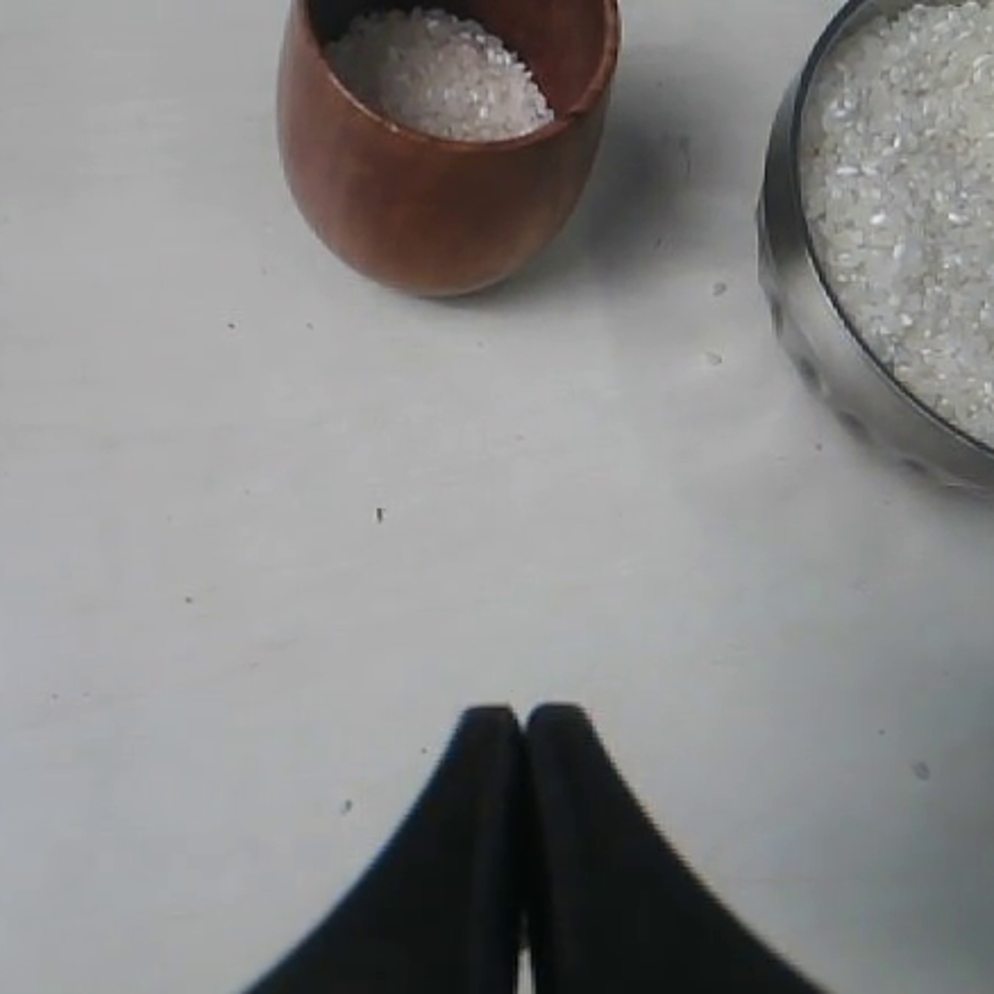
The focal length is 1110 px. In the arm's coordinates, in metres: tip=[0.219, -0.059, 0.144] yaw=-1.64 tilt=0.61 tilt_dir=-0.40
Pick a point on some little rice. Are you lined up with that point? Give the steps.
Little rice: at (439, 66)
Spot straight below the gripper: (374, 762)
Offset right in the picture: about 0.007 m
Offset up in the picture: about 0.167 m
Picture right, in the arm's axes = (cos(yaw), sin(yaw)) = (cos(-1.64), sin(-1.64)) = (-0.069, -0.998)
Picture up, in the arm's axes = (-sin(yaw), cos(yaw)) = (0.998, -0.069)
Move = offset right * picture right + offset up * picture up = 0.007 * (-0.069, -0.998) + 0.167 * (0.998, -0.069) = (0.166, -0.019) m
Target = tip + move = (0.219, -0.059) + (0.166, -0.019) = (0.385, -0.078) m
Length of the move = sqrt(0.166^2 + (-0.019)^2) = 0.167 m
Lined up (within 0.02 m)? 0.167 >= 0.02, so no
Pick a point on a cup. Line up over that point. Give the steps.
Cup: at (443, 159)
Spot straight below the gripper: (374, 762)
Offset right in the picture: about 0.003 m
Offset up in the picture: about 0.118 m
Picture right, in the arm's axes = (cos(yaw), sin(yaw)) = (cos(-1.64), sin(-1.64)) = (-0.069, -0.998)
Picture up, in the arm's axes = (-sin(yaw), cos(yaw)) = (0.998, -0.069)
Move = offset right * picture right + offset up * picture up = 0.003 * (-0.069, -0.998) + 0.118 * (0.998, -0.069) = (0.118, -0.011) m
Target = tip + move = (0.219, -0.059) + (0.118, -0.011) = (0.337, -0.070) m
Length of the move = sqrt(0.118^2 + (-0.011)^2) = 0.119 m
Lined up already (within 0.02 m)? 0.119 >= 0.02, so no
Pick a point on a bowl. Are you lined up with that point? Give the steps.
Bowl: at (809, 339)
Spot straight below the gripper: (374, 762)
Offset right in the picture: about 0.093 m
Offset up in the picture: about 0.097 m
Picture right, in the arm's axes = (cos(yaw), sin(yaw)) = (cos(-1.64), sin(-1.64)) = (-0.069, -0.998)
Picture up, in the arm's axes = (-sin(yaw), cos(yaw)) = (0.998, -0.069)
Move = offset right * picture right + offset up * picture up = 0.093 * (-0.069, -0.998) + 0.097 * (0.998, -0.069) = (0.090, -0.100) m
Target = tip + move = (0.219, -0.059) + (0.090, -0.100) = (0.309, -0.159) m
Length of the move = sqrt(0.090^2 + (-0.100)^2) = 0.135 m
Lined up (within 0.02 m)? 0.135 >= 0.02, so no
